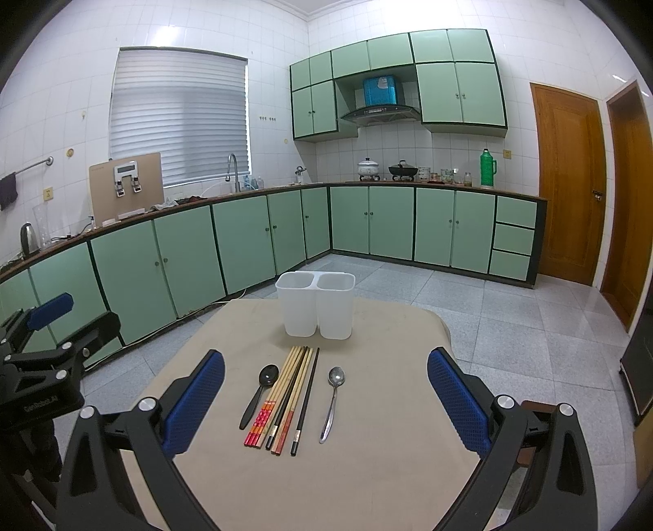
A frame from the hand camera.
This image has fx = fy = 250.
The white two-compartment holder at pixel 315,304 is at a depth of 48.3 centimeters.
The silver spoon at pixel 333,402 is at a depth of 34.9 centimeters.
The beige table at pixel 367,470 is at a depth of 23.8 centimeters.
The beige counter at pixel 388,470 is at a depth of 23.4 centimeters.
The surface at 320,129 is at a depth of 245.5 centimeters.
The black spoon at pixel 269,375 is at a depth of 40.3 centimeters.
